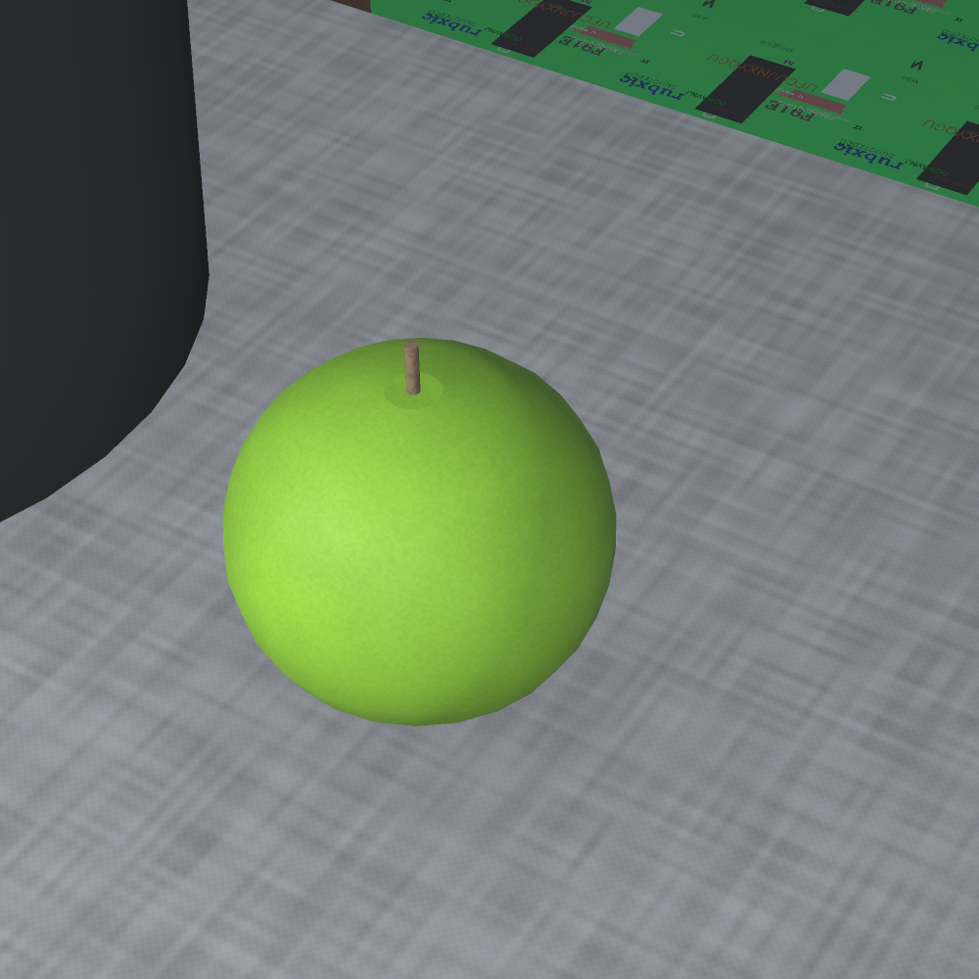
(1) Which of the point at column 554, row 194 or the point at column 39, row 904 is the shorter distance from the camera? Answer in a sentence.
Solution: In the depth comparison of the point at column 554, row 194 and the point at column 39, row 904, the closer one is the point at column 39, row 904.
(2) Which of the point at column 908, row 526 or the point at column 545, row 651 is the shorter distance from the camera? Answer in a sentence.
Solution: In the depth comparison of the point at column 908, row 526 and the point at column 545, row 651, the closer one is the point at column 545, row 651.
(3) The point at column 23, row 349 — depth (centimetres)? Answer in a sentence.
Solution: The z-distance from the camera to the point at column 23, row 349 is 47.3 cm.
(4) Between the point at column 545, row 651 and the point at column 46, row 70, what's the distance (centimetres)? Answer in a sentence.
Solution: A string stretched from the point at column 545, row 651 to the point at column 46, row 70 would measure 14.1 cm.
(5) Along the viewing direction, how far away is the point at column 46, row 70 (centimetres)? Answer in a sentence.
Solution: Measured from the camera, the point at column 46, row 70 is 44.3 cm away.
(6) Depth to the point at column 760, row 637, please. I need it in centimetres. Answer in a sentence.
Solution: The distance from the camera to the point at column 760, row 637 comes out to 46.5 cm.
